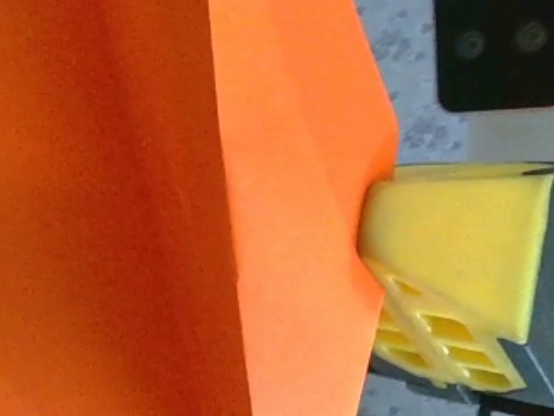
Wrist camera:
Operator: Which is farther away in this picture, the point at [246, 41] or the point at [453, 105]? Tell me briefly.
Robot: the point at [453, 105]
Operator: I want to know how far the point at [497, 273] is from the camera. I need it in millimeters. Tell me briefly.
Robot: Maybe 129 millimeters.
Operator: Less than 60 millimeters between the lens and the point at [539, 229]?
Robot: no
Operator: depth check: the point at [430, 405] vs the point at [320, 54], which is farther
Answer in a sentence.
Robot: I think the point at [430, 405].
Operator: The point at [314, 27] — depth? I need it in millimeters. Tell me briefly.
Robot: Maybe 113 millimeters.
Operator: Can you estimate how far the point at [453, 105] is from the point at [246, 41]? I need it in millimeters. Tell me briefly.
Robot: Straight line: 122 millimeters.
